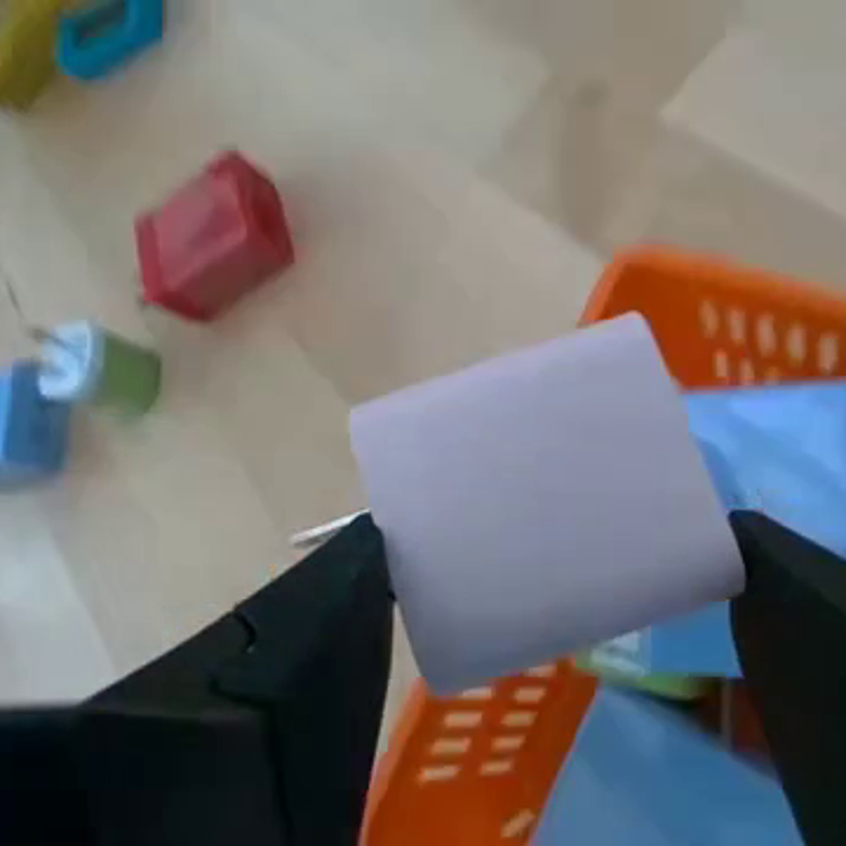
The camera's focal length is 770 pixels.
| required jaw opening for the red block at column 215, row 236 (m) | 0.06 |
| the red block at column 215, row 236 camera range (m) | 0.29 |
